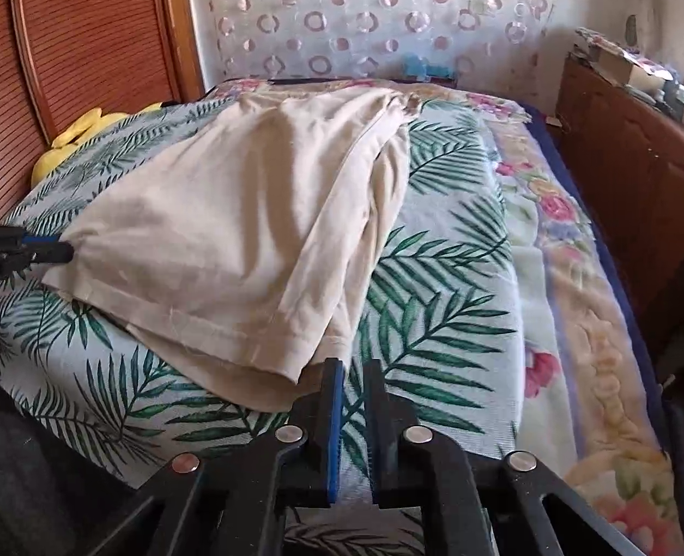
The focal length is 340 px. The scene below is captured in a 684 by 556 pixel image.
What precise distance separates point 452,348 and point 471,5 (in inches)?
84.74

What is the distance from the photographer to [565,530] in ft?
0.143

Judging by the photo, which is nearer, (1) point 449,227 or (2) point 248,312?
(2) point 248,312

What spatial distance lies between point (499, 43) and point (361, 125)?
197.0cm

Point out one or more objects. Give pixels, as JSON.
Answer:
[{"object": "cabinet", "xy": [654, 186]}]

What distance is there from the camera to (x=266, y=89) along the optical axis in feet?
4.407

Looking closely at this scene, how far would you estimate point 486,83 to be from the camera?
5.616 ft

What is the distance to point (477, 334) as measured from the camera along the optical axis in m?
0.176

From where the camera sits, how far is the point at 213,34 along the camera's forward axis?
180.9cm

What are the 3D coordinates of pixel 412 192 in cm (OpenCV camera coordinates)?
(5.7, -7.0, 26.6)

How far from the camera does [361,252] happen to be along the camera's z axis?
0.687ft

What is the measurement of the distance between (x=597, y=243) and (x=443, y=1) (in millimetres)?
1745

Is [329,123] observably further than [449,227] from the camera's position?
Yes

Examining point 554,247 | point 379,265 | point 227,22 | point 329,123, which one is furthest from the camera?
point 227,22

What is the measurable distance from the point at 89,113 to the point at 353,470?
1.136 meters

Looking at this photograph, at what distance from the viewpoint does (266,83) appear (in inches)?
54.50

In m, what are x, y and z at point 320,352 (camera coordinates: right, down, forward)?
(-0.011, 0.037, 0.165)

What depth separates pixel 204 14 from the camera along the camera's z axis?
168.9 cm
